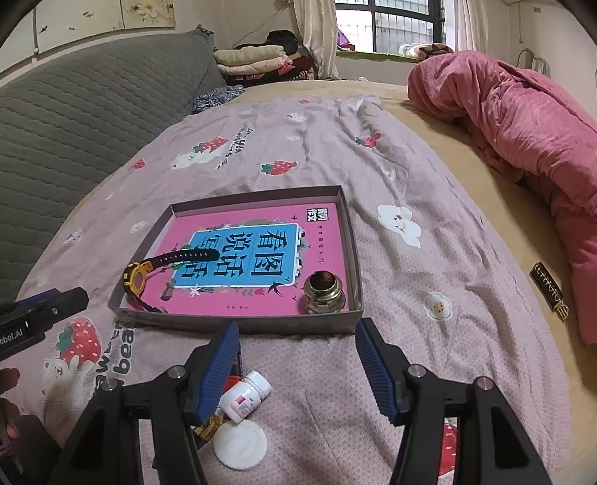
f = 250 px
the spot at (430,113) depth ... 745 mm
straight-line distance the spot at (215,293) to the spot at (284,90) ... 1315 mm
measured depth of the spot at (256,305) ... 253 mm
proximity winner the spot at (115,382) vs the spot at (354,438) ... the spot at (115,382)
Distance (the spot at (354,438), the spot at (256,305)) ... 166 mm
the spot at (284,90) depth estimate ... 1204 mm
